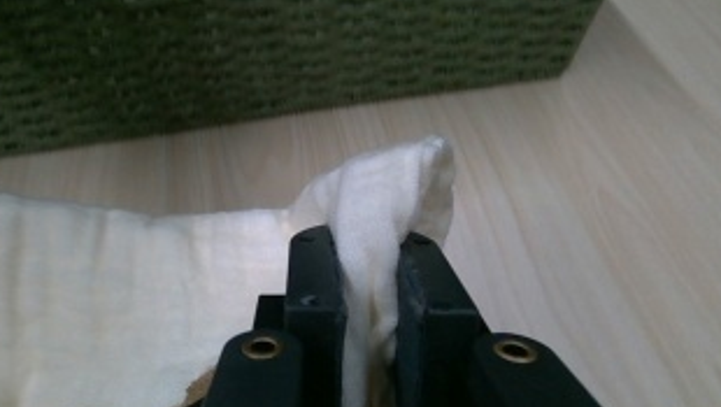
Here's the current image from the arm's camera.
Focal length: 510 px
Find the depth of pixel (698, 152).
Pixel (698, 152) sits about 0.302 m away.
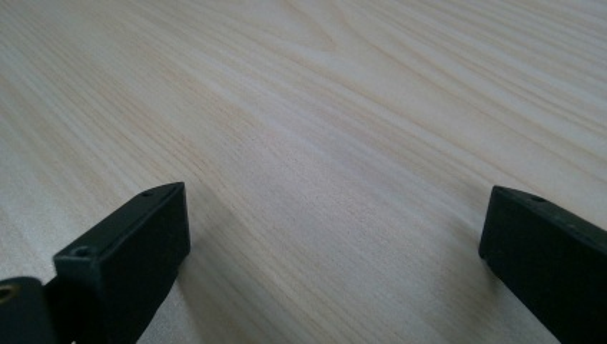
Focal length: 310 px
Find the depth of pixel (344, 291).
Pixel (344, 291) sits about 0.092 m away.
